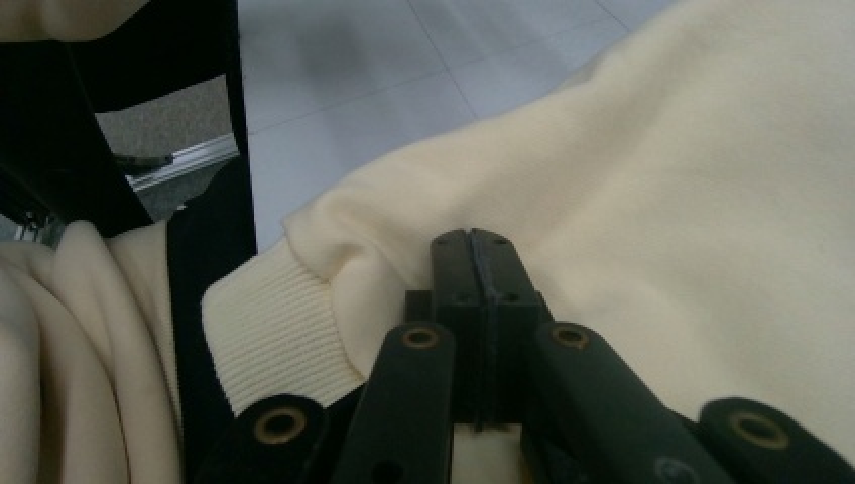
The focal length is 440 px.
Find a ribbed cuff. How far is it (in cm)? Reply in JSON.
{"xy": [273, 335], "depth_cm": 12.4}
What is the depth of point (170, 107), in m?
1.303
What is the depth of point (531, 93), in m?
0.207
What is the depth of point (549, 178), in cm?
15.9
